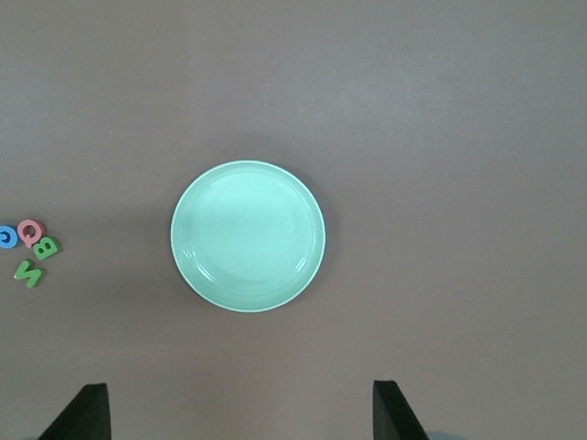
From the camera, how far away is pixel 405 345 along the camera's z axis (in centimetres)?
62.4

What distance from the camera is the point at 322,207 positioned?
23.29 inches

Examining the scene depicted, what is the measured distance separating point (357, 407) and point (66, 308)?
43.4 cm

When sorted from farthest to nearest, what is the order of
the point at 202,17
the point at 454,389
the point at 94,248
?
the point at 454,389
the point at 94,248
the point at 202,17

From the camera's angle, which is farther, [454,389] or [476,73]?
[454,389]

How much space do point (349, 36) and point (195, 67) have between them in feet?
0.641

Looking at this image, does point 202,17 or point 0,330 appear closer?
point 202,17

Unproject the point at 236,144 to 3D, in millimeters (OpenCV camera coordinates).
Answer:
(-74, -97, 577)

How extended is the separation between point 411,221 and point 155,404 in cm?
44.5

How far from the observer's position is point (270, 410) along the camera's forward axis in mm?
636

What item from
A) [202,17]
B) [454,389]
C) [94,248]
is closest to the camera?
[202,17]

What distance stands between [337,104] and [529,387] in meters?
0.476

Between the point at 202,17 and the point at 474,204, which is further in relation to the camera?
the point at 474,204

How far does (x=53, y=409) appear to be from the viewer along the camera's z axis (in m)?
0.630

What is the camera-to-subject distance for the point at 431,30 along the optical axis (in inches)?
22.05

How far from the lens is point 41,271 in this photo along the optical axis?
592mm

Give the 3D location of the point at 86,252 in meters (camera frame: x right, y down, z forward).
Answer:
(-0.282, 0.044, 0.592)

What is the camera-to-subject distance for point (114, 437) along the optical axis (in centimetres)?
63.8

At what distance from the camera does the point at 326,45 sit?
56.0 centimetres

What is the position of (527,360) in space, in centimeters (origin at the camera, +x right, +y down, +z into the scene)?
(32.5, 19.6, 63.1)

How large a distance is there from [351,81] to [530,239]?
315 millimetres

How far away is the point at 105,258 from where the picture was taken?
1.950 feet

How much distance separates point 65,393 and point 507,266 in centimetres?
64.6
